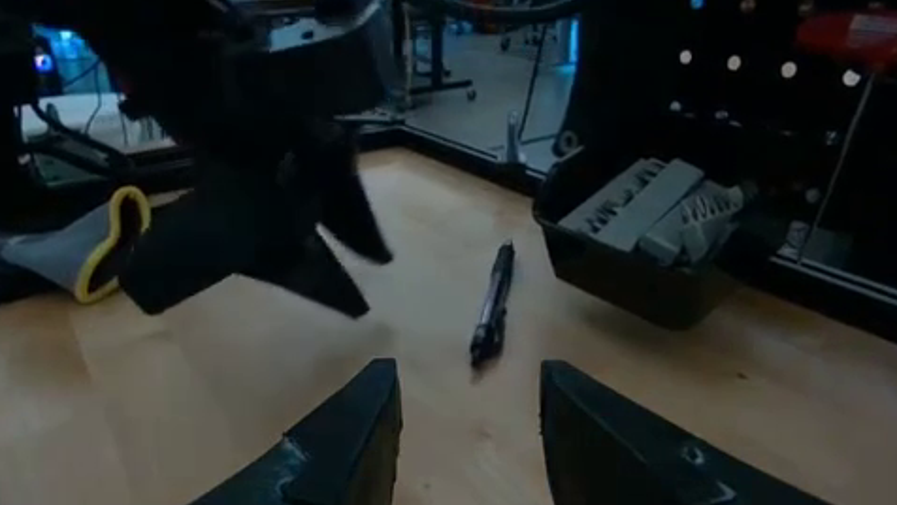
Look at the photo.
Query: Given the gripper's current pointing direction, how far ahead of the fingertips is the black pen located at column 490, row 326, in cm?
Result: around 19.1 cm
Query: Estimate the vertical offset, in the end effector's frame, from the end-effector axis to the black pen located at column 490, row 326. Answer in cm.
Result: down by 8.0 cm
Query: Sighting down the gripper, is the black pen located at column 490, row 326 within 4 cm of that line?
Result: no
